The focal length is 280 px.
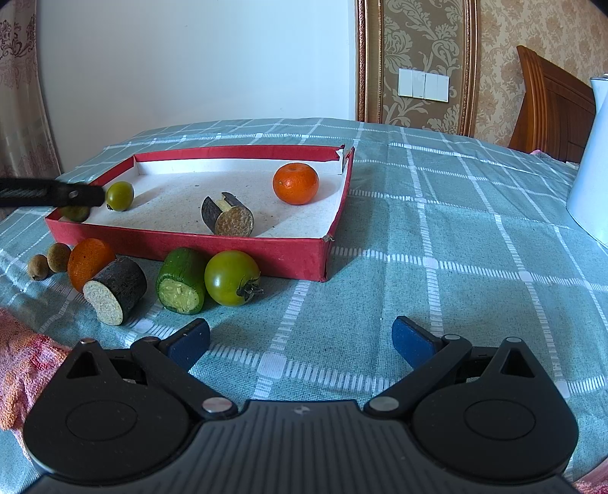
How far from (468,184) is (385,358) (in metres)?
0.287

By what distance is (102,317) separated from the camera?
15.3 centimetres

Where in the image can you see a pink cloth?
[23,365]

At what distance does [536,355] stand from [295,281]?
6.70 inches

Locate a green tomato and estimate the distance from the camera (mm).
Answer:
[231, 277], 158 mm

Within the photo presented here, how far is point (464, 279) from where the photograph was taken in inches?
7.18

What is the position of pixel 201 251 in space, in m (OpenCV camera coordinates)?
(-0.067, -0.001, 0.181)

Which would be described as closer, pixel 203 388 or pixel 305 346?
pixel 203 388

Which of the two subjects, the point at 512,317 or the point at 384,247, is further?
the point at 384,247

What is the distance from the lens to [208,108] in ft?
2.653

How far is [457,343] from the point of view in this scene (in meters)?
0.079

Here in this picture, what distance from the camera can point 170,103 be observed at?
2.590 ft

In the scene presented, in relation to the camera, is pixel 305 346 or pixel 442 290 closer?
pixel 305 346

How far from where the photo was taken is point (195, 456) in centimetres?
3.8

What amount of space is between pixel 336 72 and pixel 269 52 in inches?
8.51

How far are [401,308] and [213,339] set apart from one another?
0.372 ft

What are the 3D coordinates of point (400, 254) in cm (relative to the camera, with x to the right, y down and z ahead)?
(7.5, 0.1, 20.7)

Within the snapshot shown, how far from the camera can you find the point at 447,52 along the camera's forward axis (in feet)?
2.032

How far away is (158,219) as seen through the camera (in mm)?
259
